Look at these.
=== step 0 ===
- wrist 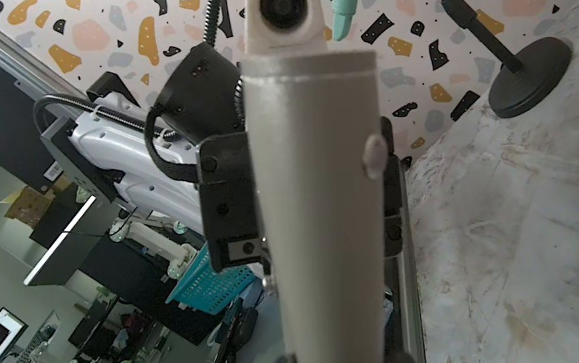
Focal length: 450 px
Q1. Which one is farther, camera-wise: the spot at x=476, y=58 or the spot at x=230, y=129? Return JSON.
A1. {"estimate": "spot at x=476, y=58"}

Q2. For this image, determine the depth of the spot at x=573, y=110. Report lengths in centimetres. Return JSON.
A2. {"estimate_cm": 42.8}

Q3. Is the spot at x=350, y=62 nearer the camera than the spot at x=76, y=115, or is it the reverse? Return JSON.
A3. {"estimate": "spot at x=350, y=62"}

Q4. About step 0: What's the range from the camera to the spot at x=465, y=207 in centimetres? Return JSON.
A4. {"estimate_cm": 50.7}

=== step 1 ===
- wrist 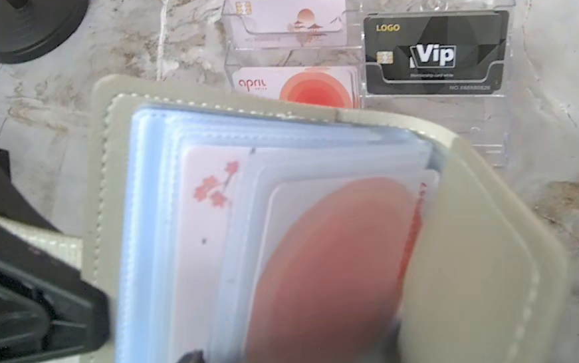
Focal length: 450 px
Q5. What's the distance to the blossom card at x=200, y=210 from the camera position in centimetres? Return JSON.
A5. {"estimate_cm": 10.4}

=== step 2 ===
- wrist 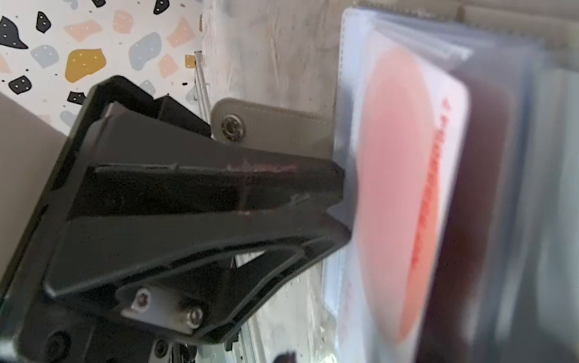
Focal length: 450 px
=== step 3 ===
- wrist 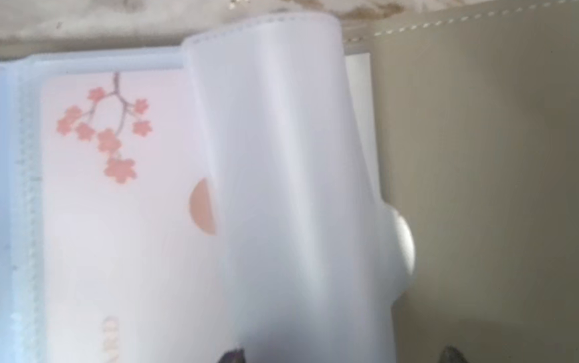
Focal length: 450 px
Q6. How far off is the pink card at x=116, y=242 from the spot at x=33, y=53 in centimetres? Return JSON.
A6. {"estimate_cm": 4.9}

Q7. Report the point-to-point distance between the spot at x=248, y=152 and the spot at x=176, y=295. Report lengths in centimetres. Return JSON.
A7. {"estimate_cm": 3.3}

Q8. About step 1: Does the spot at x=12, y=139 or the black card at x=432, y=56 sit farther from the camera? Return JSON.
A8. {"estimate": "spot at x=12, y=139"}

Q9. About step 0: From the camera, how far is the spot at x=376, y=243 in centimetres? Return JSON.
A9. {"estimate_cm": 7.5}

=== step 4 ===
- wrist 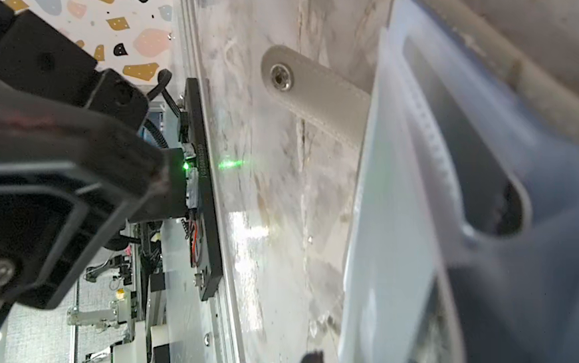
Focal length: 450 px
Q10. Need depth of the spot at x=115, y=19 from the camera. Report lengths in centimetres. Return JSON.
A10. {"estimate_cm": 65.9}

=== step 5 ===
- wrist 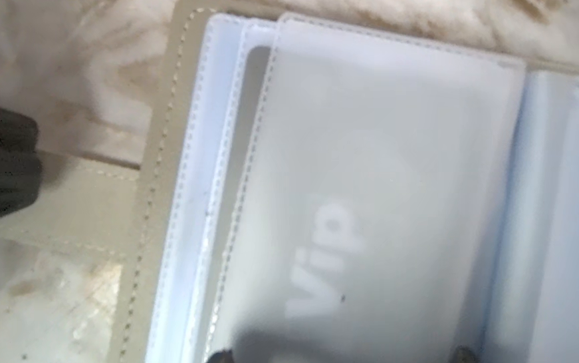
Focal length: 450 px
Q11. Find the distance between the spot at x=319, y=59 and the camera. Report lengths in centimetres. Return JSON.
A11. {"estimate_cm": 9.8}

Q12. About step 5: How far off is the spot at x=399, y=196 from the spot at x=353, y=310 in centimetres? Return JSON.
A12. {"estimate_cm": 2.4}

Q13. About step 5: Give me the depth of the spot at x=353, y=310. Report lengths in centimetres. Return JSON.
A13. {"estimate_cm": 9.7}

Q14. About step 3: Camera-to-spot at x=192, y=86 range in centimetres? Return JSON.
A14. {"estimate_cm": 10.6}

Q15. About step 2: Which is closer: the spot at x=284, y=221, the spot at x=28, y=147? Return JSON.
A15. {"estimate": "spot at x=284, y=221"}

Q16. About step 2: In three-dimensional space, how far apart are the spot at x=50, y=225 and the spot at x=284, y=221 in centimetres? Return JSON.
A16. {"estimate_cm": 7.5}

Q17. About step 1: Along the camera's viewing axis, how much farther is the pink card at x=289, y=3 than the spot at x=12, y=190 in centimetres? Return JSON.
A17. {"estimate_cm": 16.7}

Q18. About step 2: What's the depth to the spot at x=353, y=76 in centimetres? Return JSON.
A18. {"estimate_cm": 11.6}

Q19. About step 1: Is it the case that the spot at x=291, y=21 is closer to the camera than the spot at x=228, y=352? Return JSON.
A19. {"estimate": false}

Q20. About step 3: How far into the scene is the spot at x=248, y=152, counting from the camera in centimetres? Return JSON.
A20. {"estimate_cm": 10.2}

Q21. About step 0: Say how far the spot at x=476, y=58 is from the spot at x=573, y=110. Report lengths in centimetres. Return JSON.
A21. {"estimate_cm": 26.5}

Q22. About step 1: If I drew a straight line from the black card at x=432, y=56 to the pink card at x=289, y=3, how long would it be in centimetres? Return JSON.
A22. {"estimate_cm": 10.7}

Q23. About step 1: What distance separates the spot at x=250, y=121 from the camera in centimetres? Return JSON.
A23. {"estimate_cm": 9.6}

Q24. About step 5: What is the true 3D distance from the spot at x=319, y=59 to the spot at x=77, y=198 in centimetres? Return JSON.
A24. {"estimate_cm": 6.8}

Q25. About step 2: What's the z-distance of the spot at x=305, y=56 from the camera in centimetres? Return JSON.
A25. {"estimate_cm": 19.2}

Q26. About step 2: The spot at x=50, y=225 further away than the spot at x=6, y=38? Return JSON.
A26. {"estimate": false}

